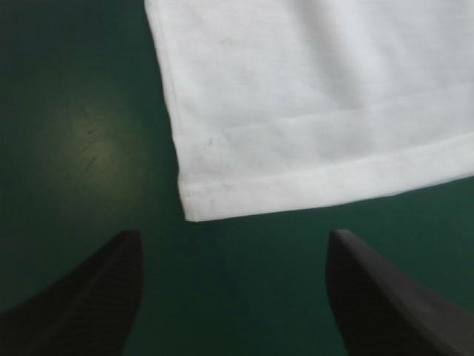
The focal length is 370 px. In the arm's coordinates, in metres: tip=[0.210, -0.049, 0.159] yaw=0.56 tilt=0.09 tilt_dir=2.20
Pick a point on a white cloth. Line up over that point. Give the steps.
White cloth: at (305, 103)
Going straight down, the gripper lands at: (236, 179)
Gap right in the picture ≈ 0.036 m
Gap up in the picture ≈ 0.039 m
Picture right, in the arm's axes = (cos(yaw), sin(yaw)) = (cos(0.56), sin(0.56)) = (0.847, 0.531)
Picture up, in the arm's axes = (-sin(yaw), cos(yaw)) = (-0.531, 0.847)
Move = gap right · picture right + gap up · picture up = 0.036 · (0.847, 0.531) + 0.039 · (-0.531, 0.847) = (0.010, 0.052) m
New position = tip + move = (0.210, -0.049) + (0.010, 0.052) = (0.220, 0.003) m
Distance to move = √(0.010² + 0.052²) = 0.053 m
Lined up to begin with (within 0.02 m)? 0.053 ≥ 0.02, so no
